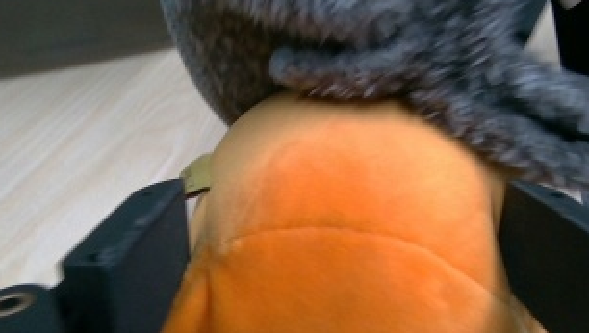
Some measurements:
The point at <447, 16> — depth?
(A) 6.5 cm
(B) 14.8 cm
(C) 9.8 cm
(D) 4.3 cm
C
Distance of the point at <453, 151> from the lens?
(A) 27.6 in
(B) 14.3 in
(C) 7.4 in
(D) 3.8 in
D
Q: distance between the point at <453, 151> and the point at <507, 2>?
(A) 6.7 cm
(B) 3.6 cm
B
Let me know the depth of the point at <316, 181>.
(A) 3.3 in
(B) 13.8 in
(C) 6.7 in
A
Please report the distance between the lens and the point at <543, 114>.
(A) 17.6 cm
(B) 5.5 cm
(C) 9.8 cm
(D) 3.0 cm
C
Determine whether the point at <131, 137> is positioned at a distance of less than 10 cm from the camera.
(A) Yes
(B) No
B
